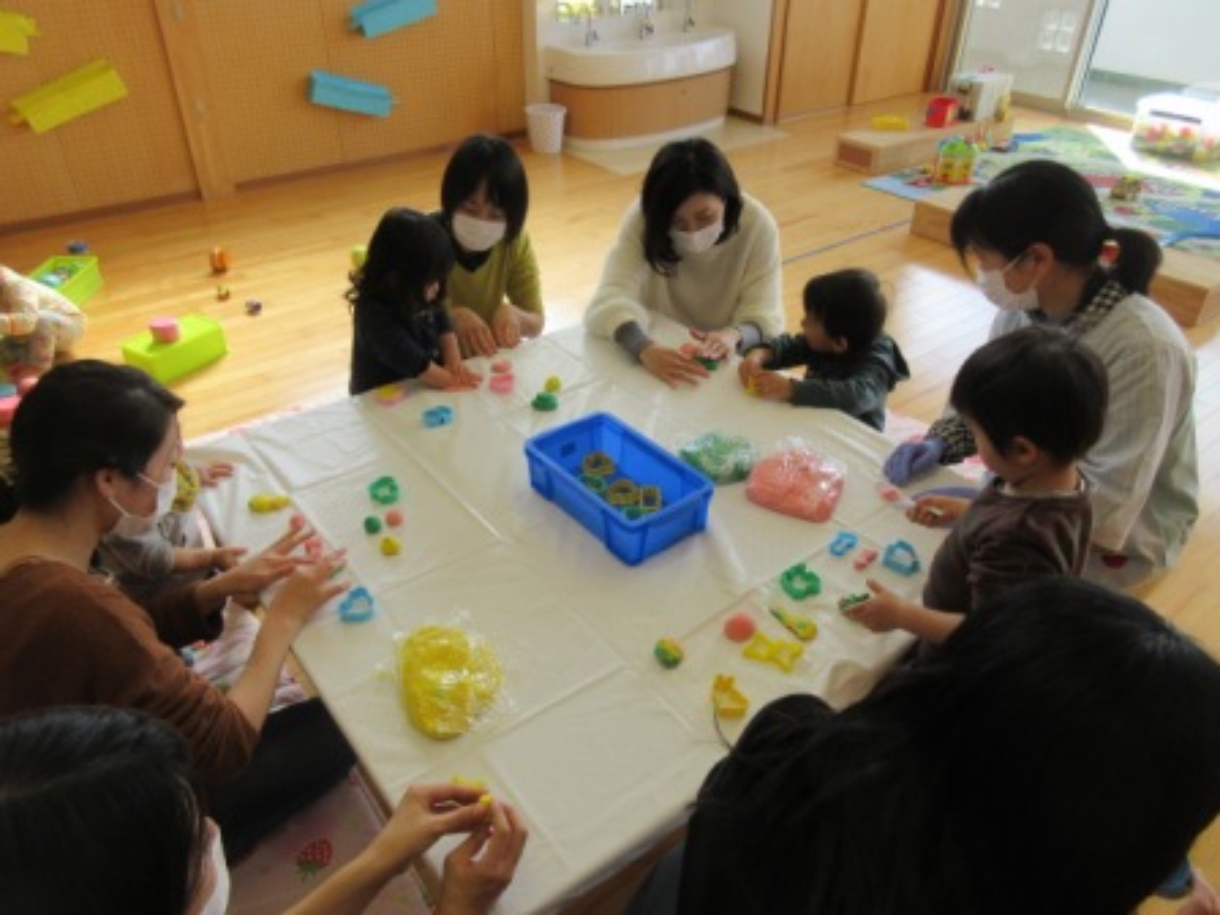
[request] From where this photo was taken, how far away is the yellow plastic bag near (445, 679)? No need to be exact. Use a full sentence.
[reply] The z-distance from the camera to the yellow plastic bag near (445, 679) is 5 ft.
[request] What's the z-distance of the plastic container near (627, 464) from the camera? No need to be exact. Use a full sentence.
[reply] The plastic container near (627, 464) sits 7 ft from the camera.
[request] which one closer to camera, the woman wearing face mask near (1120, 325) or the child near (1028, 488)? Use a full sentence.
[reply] Looking at the woman wearing face mask near (1120, 325) and the child near (1028, 488), what sits nearer the lens is the child.
